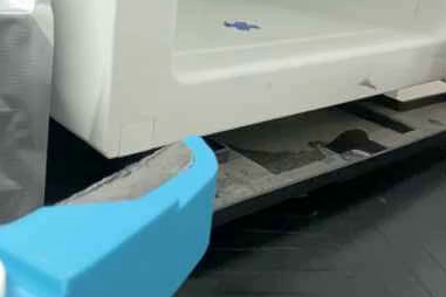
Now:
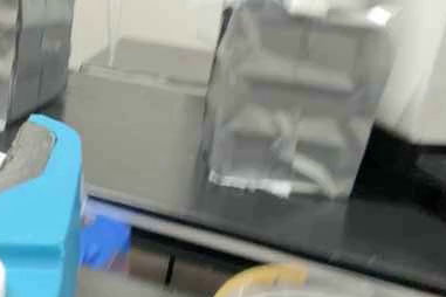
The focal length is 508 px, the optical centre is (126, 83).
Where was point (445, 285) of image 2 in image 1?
out of view
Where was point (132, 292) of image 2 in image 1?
out of view
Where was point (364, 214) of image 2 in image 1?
hidden
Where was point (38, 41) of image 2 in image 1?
out of view
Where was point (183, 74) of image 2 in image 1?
out of view
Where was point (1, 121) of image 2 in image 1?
out of view
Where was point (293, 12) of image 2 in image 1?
out of view
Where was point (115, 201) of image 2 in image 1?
out of view
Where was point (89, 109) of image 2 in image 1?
out of view
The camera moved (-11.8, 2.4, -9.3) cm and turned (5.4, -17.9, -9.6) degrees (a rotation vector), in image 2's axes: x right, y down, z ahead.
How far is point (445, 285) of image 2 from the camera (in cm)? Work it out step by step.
In image 1: out of view, so can't triangulate
Estimated depth: about 23.7 cm
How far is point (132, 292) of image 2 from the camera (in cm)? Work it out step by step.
In image 1: out of view, so can't triangulate
Estimated depth: about 20.8 cm
